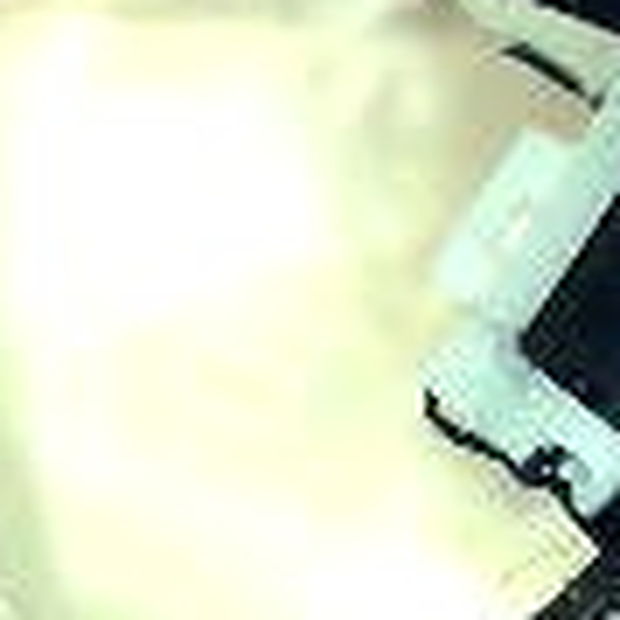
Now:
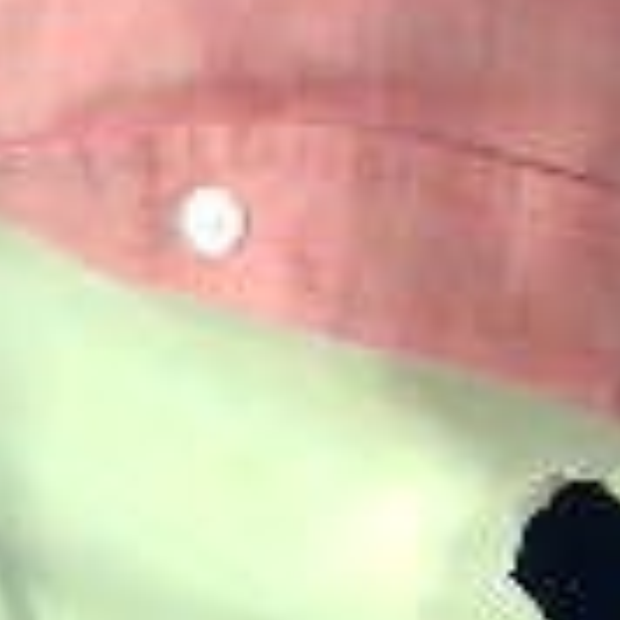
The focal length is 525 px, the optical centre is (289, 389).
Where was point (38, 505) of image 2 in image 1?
[16, 361]
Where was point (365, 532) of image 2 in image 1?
[395, 259]
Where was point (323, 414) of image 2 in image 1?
[329, 98]
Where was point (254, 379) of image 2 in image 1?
[250, 78]
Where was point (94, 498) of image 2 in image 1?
[76, 321]
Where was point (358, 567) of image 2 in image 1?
[391, 321]
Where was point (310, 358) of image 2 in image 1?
[308, 34]
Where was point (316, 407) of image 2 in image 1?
[321, 90]
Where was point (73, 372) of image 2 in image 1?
[57, 148]
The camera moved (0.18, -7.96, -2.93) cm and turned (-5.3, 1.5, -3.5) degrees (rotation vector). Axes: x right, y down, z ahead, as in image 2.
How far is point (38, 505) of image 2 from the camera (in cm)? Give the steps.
In image 1: (16, 361)
Lens distortion: too large to triangulate
Depth ≈ 20.0 cm
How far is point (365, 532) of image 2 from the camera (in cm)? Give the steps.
In image 1: (395, 259)
Lens distortion: small
Corrected for the turn = (395, 259) rotated by (5.3, -1.5, 3.5) degrees = (393, 213)
Parallax in y = 213 − 532 = -319 px
Pixels from centre = 213 − 389 = -176 px
Depth = (focal length × move down − pixels from centre × move ahead) ÷ parallax = (525 × (-7.96) − (-176) × (-2.93)) ÷ (-319) = (-4179 − 515.68) ÷ (-319) = -4694.68 ÷ (-319) = 14.7 cm
